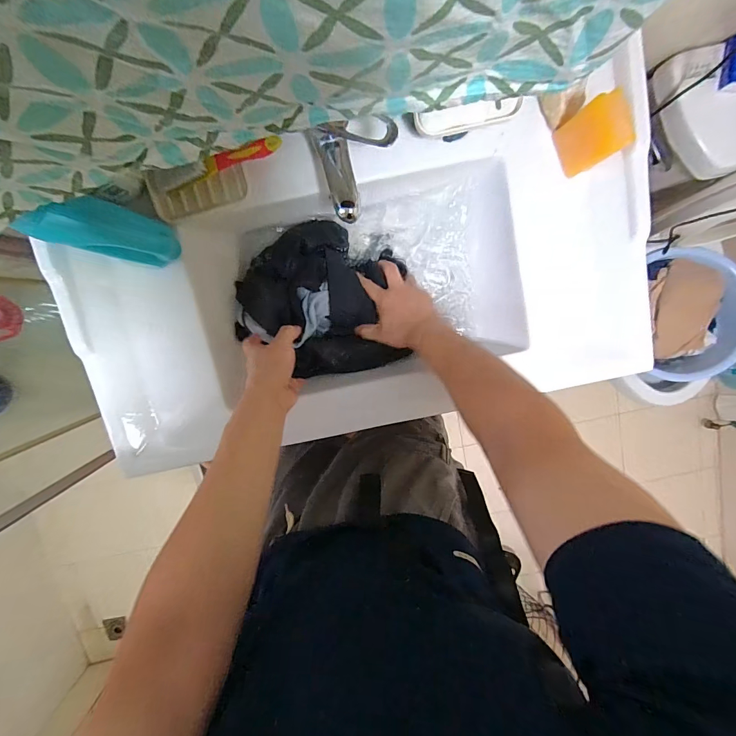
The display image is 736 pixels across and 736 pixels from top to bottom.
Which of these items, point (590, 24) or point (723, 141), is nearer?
point (590, 24)

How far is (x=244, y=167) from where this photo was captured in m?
0.512

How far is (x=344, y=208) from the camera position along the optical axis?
470 mm

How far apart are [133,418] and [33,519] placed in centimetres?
124.2

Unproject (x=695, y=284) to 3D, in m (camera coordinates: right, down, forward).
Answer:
(0.810, -0.206, 0.973)

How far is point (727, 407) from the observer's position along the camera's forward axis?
1.409 meters

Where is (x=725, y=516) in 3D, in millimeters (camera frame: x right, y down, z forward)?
(1428, 596, 1558)

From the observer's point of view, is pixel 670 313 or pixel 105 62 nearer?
pixel 105 62

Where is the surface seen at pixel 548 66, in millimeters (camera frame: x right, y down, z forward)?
(107, -178, 233)

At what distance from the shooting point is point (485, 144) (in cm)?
54.1

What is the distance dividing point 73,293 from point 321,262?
13.57 inches

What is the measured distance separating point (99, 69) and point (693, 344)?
128.7 centimetres

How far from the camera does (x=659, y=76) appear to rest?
0.638 metres

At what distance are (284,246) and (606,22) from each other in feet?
1.602

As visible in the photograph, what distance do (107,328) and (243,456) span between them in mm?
328

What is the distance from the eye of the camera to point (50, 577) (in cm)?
144.6

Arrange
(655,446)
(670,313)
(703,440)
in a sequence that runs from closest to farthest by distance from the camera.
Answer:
(670,313) → (703,440) → (655,446)

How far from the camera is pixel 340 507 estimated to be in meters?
0.546

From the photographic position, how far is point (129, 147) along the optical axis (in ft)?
0.813

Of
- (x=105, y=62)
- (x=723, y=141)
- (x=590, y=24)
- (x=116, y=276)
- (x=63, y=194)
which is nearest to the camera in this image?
(x=105, y=62)

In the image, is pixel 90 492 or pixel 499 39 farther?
pixel 90 492

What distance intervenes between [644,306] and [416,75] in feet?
1.649

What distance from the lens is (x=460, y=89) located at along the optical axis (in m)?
0.251
